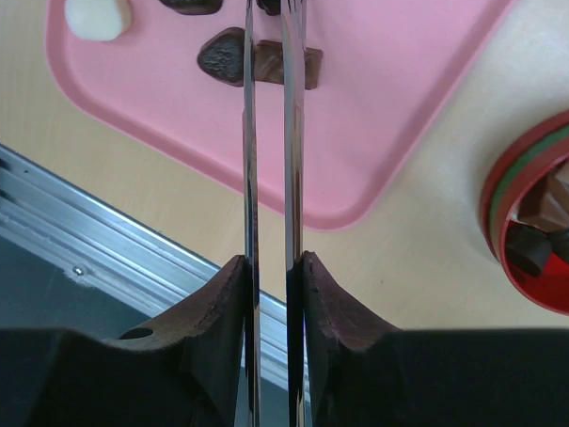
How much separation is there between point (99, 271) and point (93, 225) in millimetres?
48

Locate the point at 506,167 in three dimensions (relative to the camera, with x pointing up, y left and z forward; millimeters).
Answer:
(25, -120, 197)

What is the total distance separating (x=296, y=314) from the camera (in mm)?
127

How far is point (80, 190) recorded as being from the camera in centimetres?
28.4

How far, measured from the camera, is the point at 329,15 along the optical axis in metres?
0.19

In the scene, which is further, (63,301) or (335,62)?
(63,301)

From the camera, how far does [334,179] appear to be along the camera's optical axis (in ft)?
0.76

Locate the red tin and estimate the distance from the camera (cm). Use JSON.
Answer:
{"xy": [541, 231], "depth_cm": 20.7}

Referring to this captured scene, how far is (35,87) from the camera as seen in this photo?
250mm

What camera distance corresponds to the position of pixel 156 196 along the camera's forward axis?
0.891 feet

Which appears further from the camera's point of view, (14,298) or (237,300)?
(14,298)

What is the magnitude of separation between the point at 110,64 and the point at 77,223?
0.14 metres

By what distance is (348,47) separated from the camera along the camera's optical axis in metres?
0.20

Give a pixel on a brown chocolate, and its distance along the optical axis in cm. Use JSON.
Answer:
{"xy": [267, 62], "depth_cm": 19.2}

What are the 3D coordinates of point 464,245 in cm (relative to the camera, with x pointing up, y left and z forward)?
(-2.0, -11.6, 23.7)

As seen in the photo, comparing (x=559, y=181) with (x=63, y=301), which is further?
(x=63, y=301)

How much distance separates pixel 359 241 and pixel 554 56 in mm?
145

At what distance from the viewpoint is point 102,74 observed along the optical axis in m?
0.23

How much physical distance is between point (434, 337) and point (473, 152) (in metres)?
0.20
